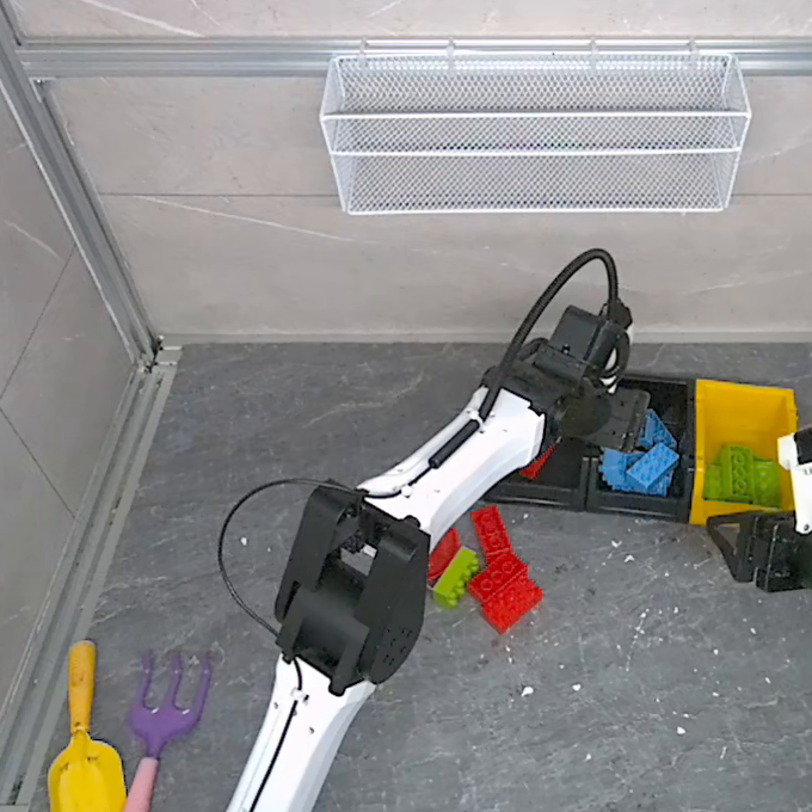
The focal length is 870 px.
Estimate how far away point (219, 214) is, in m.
1.10
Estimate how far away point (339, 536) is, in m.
0.64
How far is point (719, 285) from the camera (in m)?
1.20
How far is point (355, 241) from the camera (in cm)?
114.6
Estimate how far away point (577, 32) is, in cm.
93.1
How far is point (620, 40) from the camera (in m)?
0.93
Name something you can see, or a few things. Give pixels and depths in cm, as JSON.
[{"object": "white wire mesh basket", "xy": [393, 128], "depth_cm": 91.9}, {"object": "green lego beside arch", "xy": [461, 570], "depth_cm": 97.1}]
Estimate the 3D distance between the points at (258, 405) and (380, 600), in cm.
62.5
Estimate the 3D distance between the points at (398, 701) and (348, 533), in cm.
33.8
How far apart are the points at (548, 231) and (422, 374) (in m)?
0.26
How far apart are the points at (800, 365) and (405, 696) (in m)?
0.70
